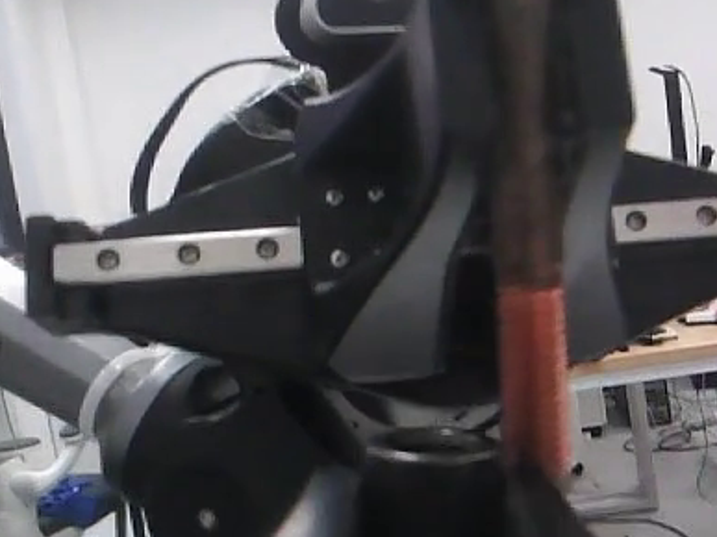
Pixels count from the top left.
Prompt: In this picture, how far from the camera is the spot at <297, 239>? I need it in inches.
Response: ~7.2 in.

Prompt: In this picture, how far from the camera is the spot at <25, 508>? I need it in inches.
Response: ~92.6 in.

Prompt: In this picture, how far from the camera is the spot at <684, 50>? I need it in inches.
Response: ~160.2 in.

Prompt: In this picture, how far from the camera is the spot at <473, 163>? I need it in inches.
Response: ~4.9 in.

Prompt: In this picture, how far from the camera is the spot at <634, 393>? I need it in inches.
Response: ~117.2 in.

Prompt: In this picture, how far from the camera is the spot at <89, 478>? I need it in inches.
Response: ~105.4 in.

